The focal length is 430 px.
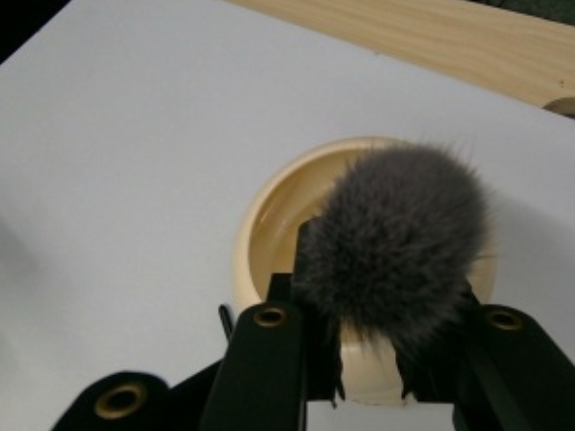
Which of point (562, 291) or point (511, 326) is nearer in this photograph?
point (511, 326)

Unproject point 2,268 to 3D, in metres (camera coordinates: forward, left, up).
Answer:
(0.363, 0.232, -0.043)

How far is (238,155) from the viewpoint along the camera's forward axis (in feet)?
1.066

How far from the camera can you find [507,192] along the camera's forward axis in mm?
247

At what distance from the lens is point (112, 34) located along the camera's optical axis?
0.471m

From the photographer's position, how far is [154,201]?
33.5 centimetres

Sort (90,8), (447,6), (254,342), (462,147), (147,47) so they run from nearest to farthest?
(254,342) → (462,147) → (447,6) → (147,47) → (90,8)

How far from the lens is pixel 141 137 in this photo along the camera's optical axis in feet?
1.235

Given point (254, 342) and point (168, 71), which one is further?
point (168, 71)

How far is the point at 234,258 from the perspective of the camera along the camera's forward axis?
168 millimetres

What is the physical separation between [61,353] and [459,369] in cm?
30.4

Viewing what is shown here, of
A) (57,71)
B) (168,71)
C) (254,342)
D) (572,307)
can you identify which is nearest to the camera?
(254,342)

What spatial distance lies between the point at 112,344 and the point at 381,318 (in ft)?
0.866

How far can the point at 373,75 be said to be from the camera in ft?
1.046

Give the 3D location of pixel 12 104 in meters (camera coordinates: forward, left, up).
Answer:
(0.472, 0.291, 0.118)

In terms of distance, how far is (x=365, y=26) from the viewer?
38.0 centimetres

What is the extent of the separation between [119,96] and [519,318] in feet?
1.376

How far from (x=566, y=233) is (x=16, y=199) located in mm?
435

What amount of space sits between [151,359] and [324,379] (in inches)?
8.94

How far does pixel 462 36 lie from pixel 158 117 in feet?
0.878

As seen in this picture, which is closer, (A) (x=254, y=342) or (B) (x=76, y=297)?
(A) (x=254, y=342)

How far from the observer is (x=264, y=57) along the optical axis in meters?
0.367

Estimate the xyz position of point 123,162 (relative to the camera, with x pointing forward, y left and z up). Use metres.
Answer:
(0.370, 0.138, 0.044)
